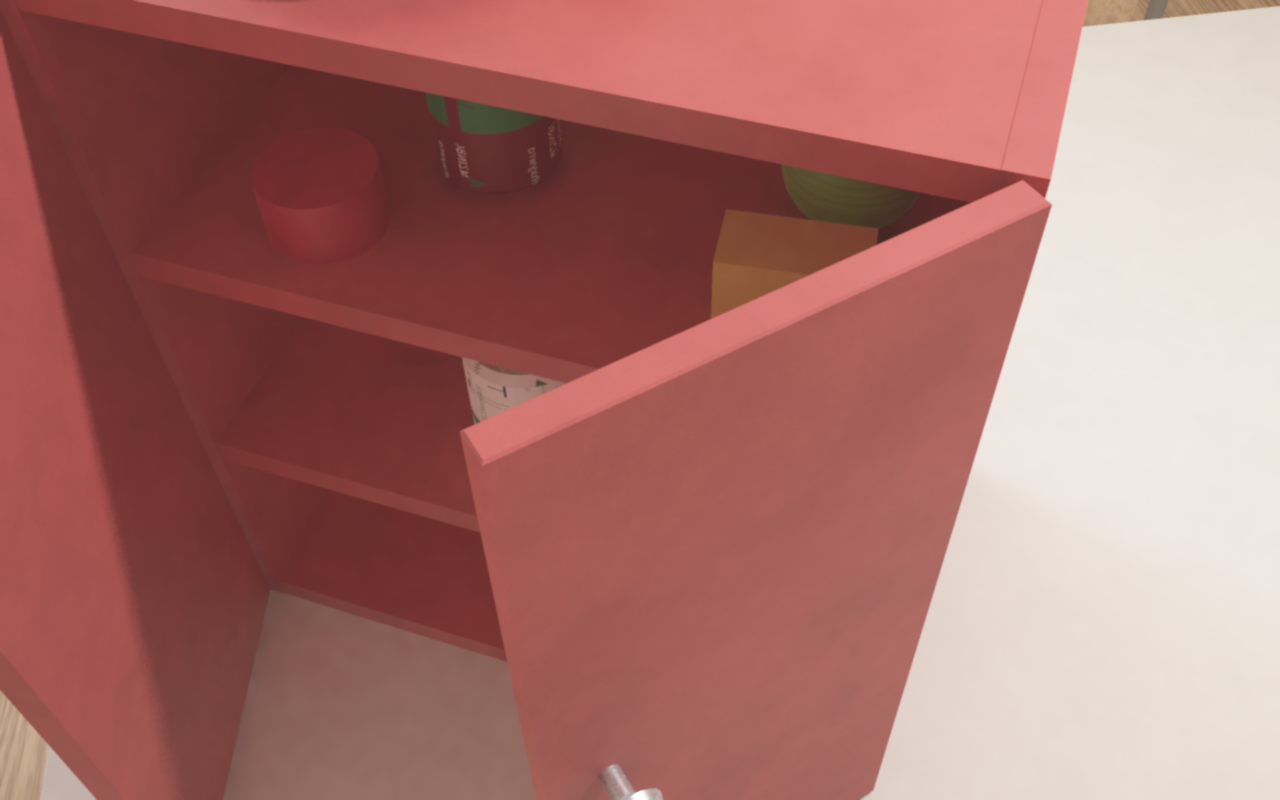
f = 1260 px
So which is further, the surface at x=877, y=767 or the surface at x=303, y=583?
The surface at x=303, y=583.

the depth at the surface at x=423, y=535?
34.0 inches.

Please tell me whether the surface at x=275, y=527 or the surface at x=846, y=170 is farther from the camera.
The surface at x=275, y=527.

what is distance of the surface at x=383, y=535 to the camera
34.0 inches.

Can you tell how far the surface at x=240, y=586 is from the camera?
31.2 inches.

